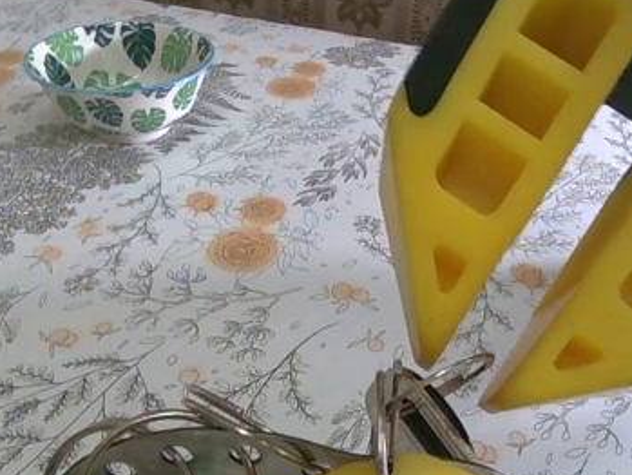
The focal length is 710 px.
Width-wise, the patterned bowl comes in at 10.9 cm.
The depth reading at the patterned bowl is 43.5 cm.
